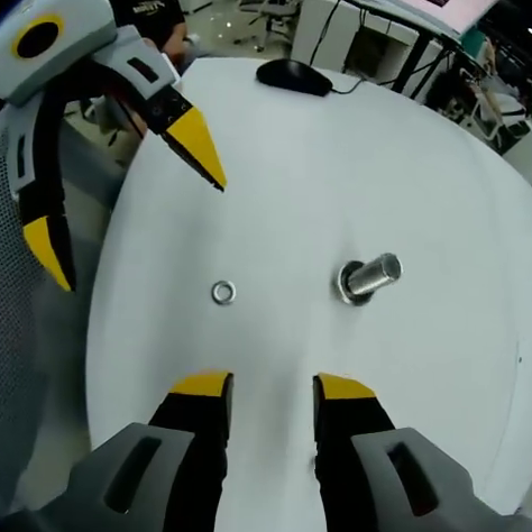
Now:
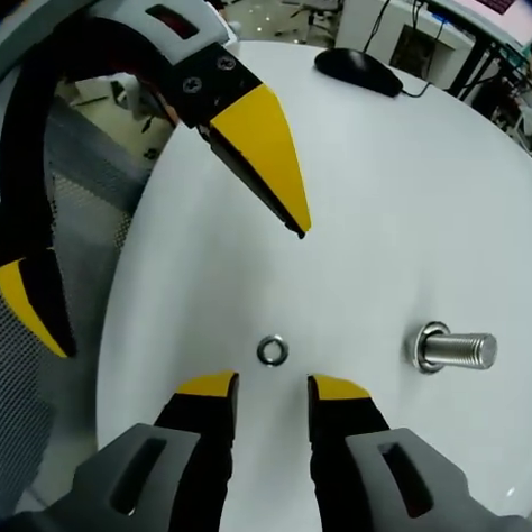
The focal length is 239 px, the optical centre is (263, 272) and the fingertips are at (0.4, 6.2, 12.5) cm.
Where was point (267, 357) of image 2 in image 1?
[217, 296]
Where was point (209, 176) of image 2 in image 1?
[173, 166]
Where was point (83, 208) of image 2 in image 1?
[74, 202]
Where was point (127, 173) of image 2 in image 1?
[109, 173]
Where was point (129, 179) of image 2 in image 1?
[110, 176]
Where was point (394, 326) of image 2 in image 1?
[323, 270]
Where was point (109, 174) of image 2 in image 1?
[95, 174]
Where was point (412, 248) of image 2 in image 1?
[334, 208]
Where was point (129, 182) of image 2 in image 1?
[110, 179]
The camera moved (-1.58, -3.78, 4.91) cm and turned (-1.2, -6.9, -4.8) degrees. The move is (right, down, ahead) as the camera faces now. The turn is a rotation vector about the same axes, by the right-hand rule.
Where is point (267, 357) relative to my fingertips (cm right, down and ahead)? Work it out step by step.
Match in image 1: (217, 296)
Lens distortion: small
With the camera's turn undone = (217, 296) rotated by (1.2, 6.9, 4.8) degrees = (245, 288)
Parallax in y = 288 - 357 = -69 px
Pixels from centre = 288 - 272 = 16 px
Depth = (focal length * move down - pixels from centre * move ahead) / parallax = (239 * (-3.78) - 16 * 4.91) / (-69) = (-903.42 - 78.56) / (-69) = -981.98 / (-69) = 14.2 cm
Right of the camera: about 0.3 cm
Down from the camera: about 5.3 cm
From the fingertips = (right, down, depth) - fingertips = (0.3, 5.3, 14.2) - (0.4, 6.2, 12.5) = (-0.1, -0.9, 1.7) cm
Between the fingers? no
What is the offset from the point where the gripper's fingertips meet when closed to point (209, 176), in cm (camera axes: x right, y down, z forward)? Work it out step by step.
Match in image 1: (173, 166)
Lens distortion: too large to triangulate
Depth by eye: about 16.9 cm
Right of the camera: about -4.1 cm
Down from the camera: about -7.3 cm
From the fingertips = (right, down, depth) - fingertips = (-4.1, -7.3, 16.9) - (0.4, 6.2, 12.5) = (-4.5, -13.5, 4.4) cm
Between the fingers? no
